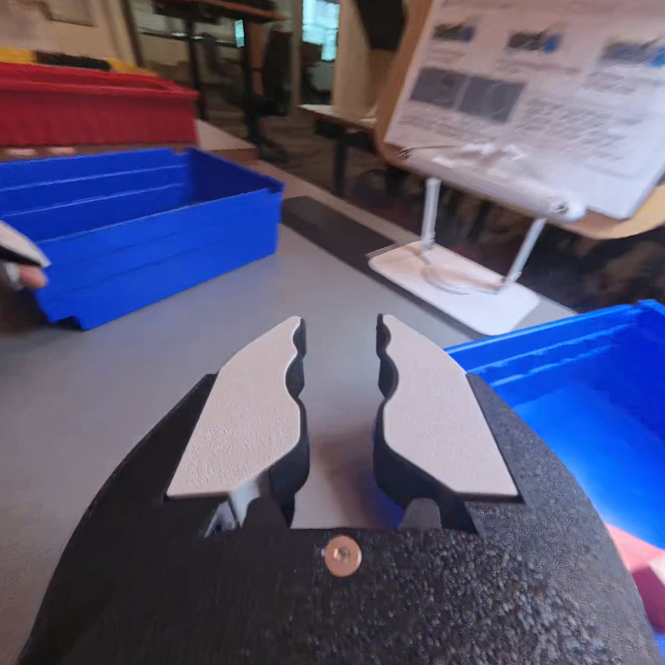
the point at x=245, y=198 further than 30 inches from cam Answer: no
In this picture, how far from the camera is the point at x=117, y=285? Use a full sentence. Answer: The depth of the point at x=117, y=285 is 0.322 meters.
